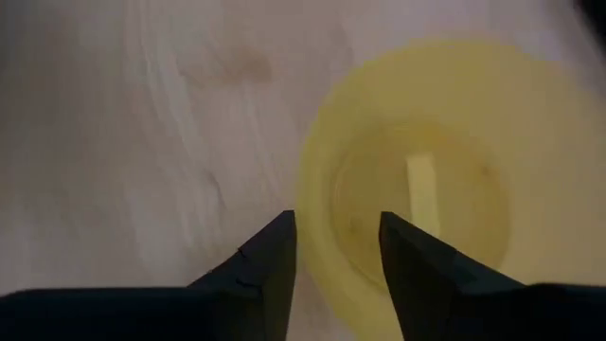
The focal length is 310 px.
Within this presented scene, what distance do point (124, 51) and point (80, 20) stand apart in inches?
1.16

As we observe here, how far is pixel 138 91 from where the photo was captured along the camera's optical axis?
0.497 ft

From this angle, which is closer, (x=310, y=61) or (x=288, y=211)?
(x=288, y=211)

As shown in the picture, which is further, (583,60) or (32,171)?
(583,60)

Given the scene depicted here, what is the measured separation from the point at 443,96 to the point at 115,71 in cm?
16.7

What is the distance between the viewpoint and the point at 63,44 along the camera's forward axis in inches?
6.07

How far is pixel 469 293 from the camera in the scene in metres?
0.055

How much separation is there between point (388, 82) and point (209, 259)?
0.122 metres

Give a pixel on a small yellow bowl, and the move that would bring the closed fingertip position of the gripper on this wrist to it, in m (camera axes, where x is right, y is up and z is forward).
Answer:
[379, 189], offset (0.024, 0.010, 0.037)

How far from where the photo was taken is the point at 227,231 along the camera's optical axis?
0.142 m

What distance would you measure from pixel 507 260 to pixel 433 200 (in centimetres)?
4.4

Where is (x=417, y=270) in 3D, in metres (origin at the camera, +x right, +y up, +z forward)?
(0.027, -0.024, 0.073)

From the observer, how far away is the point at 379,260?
14.1cm

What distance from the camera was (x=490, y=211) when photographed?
14.5 centimetres

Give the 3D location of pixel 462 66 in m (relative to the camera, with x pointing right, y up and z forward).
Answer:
(0.082, 0.055, 0.159)

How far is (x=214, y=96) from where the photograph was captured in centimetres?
15.3

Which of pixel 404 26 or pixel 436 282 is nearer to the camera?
pixel 436 282

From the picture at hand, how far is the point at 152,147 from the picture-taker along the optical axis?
147mm
